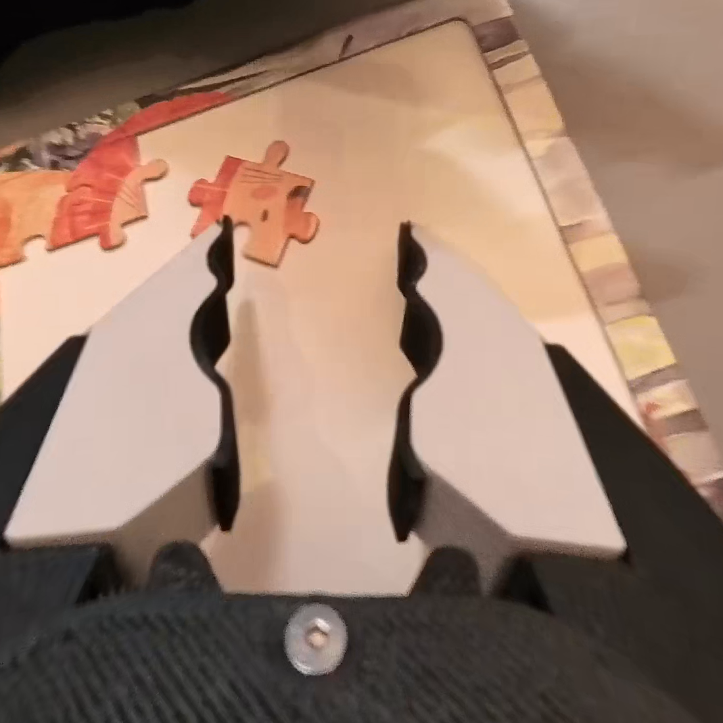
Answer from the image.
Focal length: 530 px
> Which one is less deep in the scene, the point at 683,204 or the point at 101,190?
Comparing how far the point at 683,204 and the point at 101,190 are from the camera, the nearer is the point at 683,204.
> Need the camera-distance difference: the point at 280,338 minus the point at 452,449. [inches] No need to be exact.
From the camera, the point at 280,338 is more distant than the point at 452,449 by 3 in.
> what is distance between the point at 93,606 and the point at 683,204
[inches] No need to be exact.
The distance from the point at 93,606 to the point at 683,204 is 6 in.
